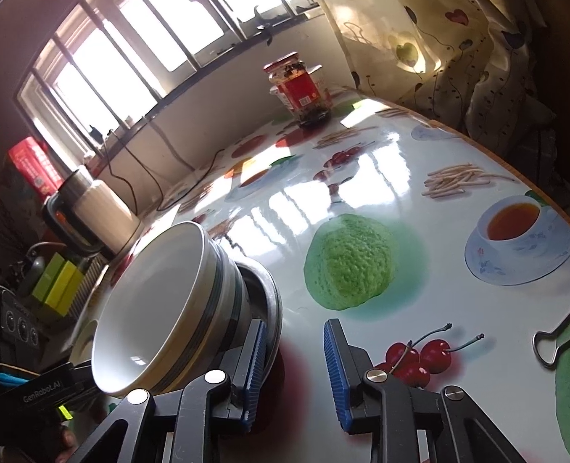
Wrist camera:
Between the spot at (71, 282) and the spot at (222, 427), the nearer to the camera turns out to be the spot at (222, 427).
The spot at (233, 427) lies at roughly 6 centimetres from the camera.
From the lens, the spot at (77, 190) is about 44 centimetres away.
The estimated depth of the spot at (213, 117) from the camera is 63 centimetres.
